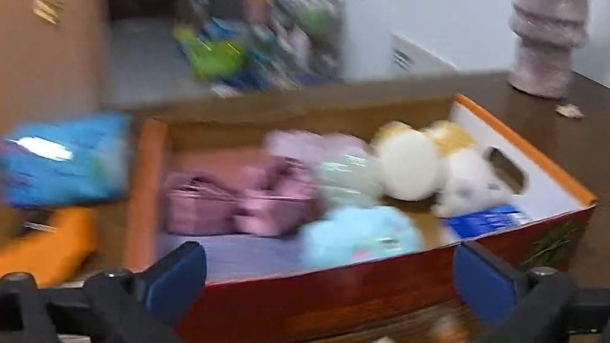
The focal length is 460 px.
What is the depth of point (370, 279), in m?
0.262
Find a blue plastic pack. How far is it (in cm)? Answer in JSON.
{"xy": [74, 162], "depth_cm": 38.9}
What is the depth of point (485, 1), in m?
1.171
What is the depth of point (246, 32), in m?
2.816
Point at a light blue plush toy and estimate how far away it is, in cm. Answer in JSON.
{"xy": [352, 234], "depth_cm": 32.3}
